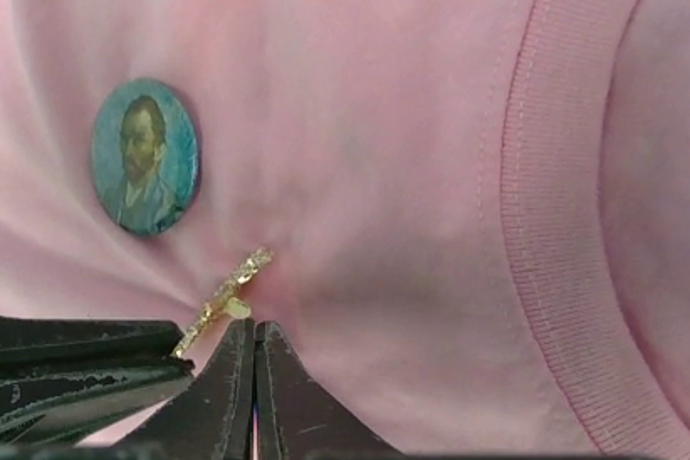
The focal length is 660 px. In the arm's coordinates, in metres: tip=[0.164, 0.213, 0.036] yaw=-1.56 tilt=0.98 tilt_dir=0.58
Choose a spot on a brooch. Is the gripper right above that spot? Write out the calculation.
Brooch: pixel (225, 297)
Where the gripper would land: (299, 326)
Offset right in the picture: about -0.022 m
Offset up in the picture: about 0.005 m
Picture right, in the arm's axes = (cos(yaw), sin(yaw)) = (cos(-1.56), sin(-1.56)) = (0.011, -1.000)
Picture up, in the arm's axes = (-sin(yaw), cos(yaw)) = (1.000, 0.011)
Move = offset right * picture right + offset up * picture up = -0.022 * (0.011, -1.000) + 0.005 * (1.000, 0.011) = (0.005, 0.022) m
Target = tip + move = (0.164, 0.213) + (0.005, 0.022) = (0.169, 0.235) m
Length of the move = sqrt(0.005^2 + 0.022^2) = 0.023 m
Lined up (within 0.02 m)? 0.023 >= 0.02, so no
